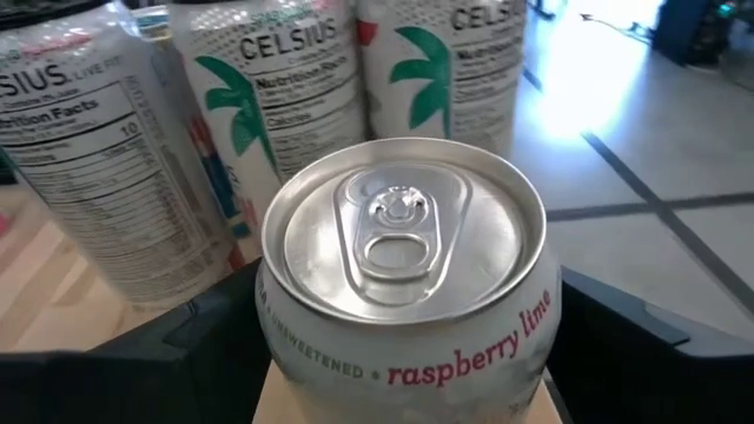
Prompt: what sideways move puts the gripper in line with the raspberry lime can seen at (405, 246)?
Response: Lining my fingers up with the raspberry lime can seen at (405, 246) takes a sideways move of 0.004 m to the left.

Prompt: How far is the raspberry lime can seen at (405, 246) from me, looking through this camera?
Response: The raspberry lime can seen at (405, 246) is at a depth of 0.073 m.

